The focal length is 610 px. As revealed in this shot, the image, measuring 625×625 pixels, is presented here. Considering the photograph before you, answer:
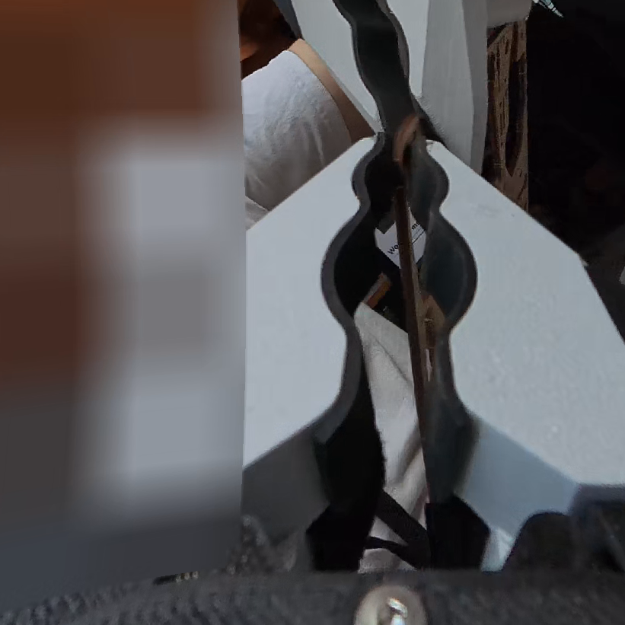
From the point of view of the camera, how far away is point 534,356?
3.08 inches

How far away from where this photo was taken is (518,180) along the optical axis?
167 millimetres

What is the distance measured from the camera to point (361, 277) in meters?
0.109

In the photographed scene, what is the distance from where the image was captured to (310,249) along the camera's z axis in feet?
0.325

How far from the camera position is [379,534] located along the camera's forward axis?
0.368 m

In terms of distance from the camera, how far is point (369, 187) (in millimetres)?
115

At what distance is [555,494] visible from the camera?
0.216 ft

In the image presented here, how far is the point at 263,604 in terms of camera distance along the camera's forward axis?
5.8 cm
